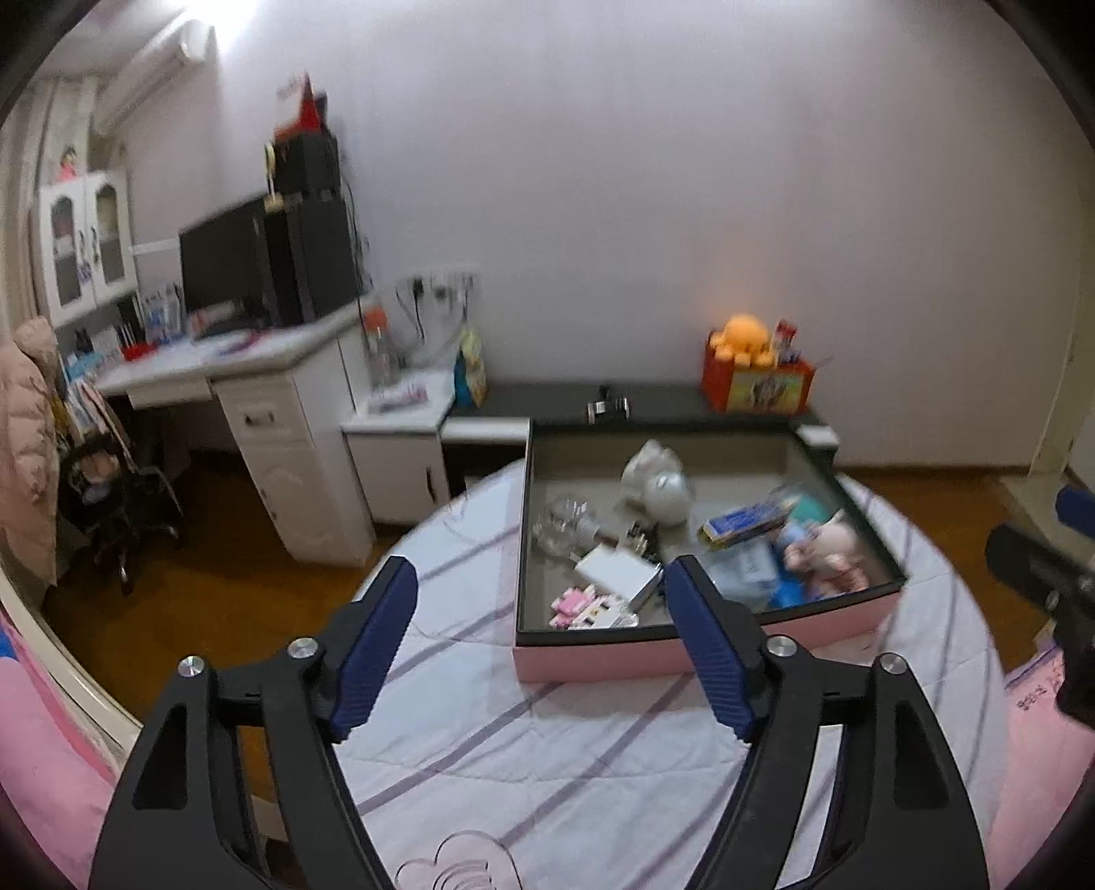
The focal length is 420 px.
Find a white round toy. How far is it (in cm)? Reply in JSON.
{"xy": [661, 493], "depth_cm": 33.3}
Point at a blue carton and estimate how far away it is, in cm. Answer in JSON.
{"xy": [743, 524], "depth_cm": 28.4}
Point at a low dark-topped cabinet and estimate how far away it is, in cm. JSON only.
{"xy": [651, 401], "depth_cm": 126.4}
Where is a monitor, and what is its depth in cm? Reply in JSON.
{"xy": [226, 274], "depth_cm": 108.9}
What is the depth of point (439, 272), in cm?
125.0
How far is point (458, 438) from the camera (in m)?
1.133
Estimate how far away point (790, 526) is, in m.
0.288
